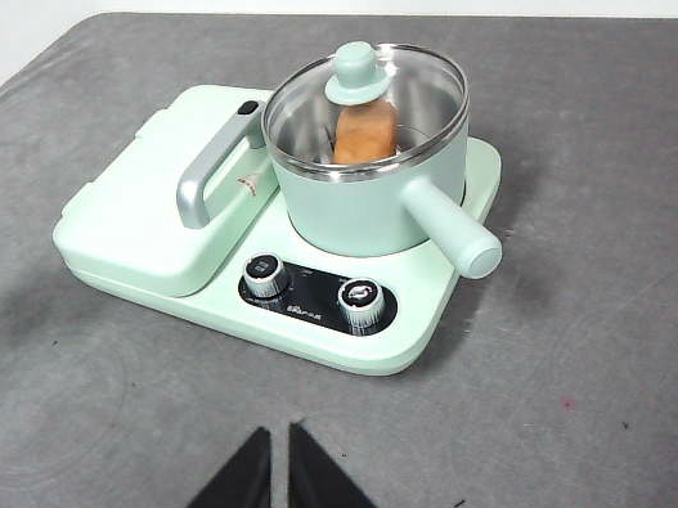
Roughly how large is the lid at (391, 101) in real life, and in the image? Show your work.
Real size: about 15.6 cm
Edges: (265, 137), (466, 80)
Apparent size = sqrt((466 - 265)^2 + (137 - 80)^2) = 209 px
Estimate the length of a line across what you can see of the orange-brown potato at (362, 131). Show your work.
Real size: about 4.5 cm
Edges: (336, 131), (395, 131)
Apparent size = 395 - 336 = 59 px
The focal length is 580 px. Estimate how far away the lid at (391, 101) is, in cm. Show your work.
Distance = focal length * real size / apparent size = 580 * 15.6 / 209 = 43.3 cm
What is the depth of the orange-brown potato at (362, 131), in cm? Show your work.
Distance = focal length * real size / apparent size = 580 * 4.5 / 59 = 44.2 cm
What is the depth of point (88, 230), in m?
0.524
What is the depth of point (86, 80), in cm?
90.6
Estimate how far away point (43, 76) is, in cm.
94.8
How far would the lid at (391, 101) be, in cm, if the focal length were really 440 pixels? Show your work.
Distance = focal length * real size / apparent size = 440 * 15.6 / 209 = 32.8 cm
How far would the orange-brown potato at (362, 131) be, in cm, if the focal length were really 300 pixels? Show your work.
Distance = focal length * real size / apparent size = 300 * 4.5 / 59 = 22.9 cm
